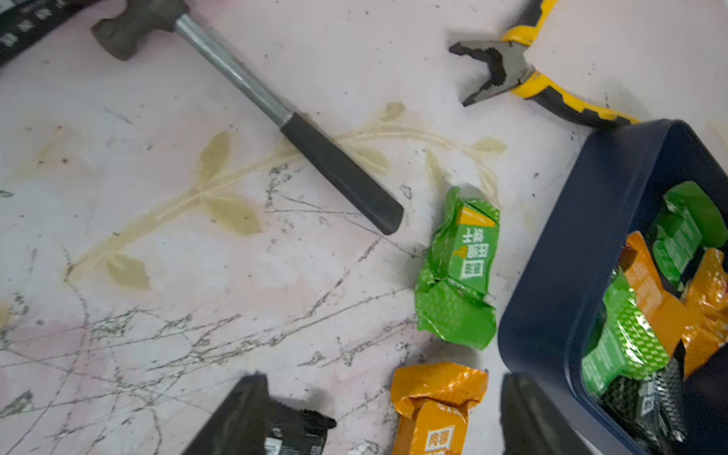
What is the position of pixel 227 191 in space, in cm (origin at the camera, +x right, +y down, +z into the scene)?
(-6.6, -1.8, 21.6)

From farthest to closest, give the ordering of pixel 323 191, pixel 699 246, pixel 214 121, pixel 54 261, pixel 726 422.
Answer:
pixel 699 246 > pixel 726 422 > pixel 323 191 > pixel 214 121 > pixel 54 261

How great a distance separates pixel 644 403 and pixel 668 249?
0.114 m

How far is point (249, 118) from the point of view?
0.218 m

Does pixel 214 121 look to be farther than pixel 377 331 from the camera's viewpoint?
No

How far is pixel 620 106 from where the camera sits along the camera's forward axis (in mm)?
336

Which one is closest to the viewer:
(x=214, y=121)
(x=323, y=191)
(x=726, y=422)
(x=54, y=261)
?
(x=54, y=261)

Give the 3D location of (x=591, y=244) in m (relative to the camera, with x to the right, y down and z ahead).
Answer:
(0.136, 0.008, 0.259)

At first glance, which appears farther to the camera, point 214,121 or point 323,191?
point 323,191

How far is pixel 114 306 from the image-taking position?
19.9 cm

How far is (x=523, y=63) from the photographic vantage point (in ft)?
0.892

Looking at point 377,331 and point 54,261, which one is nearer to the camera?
point 54,261

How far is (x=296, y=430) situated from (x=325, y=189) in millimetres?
107

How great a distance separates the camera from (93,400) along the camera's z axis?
0.650 feet

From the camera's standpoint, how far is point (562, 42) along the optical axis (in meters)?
0.308

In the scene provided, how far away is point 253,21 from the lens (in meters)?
0.218

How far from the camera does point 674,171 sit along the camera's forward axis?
1.035ft

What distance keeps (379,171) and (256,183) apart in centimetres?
6.9

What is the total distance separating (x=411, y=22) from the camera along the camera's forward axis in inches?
10.06

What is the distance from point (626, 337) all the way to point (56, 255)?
29.7cm

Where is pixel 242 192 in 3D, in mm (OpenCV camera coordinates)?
(-60, -18, 218)

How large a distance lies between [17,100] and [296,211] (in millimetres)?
125

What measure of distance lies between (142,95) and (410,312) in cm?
17.4
